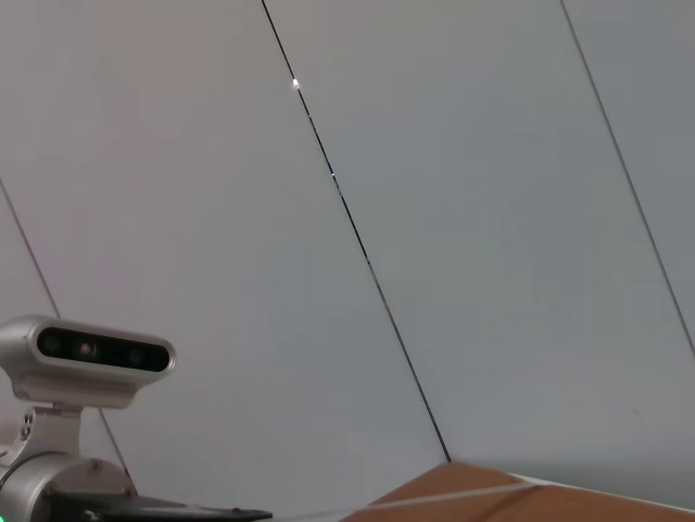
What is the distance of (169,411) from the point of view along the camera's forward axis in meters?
0.81

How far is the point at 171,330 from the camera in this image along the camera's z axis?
796 millimetres

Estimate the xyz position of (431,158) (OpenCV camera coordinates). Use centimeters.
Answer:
(8.3, -11.2, 70.9)

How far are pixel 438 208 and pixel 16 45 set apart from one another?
1.722ft

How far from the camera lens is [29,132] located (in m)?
0.79

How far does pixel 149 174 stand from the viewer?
77.8 cm

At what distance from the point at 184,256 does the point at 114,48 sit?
0.25 metres

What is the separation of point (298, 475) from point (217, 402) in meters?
0.13

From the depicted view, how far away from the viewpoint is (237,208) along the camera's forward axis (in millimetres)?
768

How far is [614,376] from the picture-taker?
2.338 ft

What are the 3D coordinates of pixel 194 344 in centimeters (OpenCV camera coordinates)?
(-19.3, 9.9, 79.6)

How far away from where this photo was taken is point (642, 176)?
65.9 centimetres

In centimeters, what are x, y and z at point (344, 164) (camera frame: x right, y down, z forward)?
(-1.1, -10.9, 73.5)

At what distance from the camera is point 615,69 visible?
64.5 cm

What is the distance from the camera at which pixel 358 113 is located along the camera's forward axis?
2.361ft

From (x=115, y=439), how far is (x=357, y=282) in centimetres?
36.3

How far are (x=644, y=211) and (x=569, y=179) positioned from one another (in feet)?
0.26

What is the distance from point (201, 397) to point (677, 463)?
21.34 inches
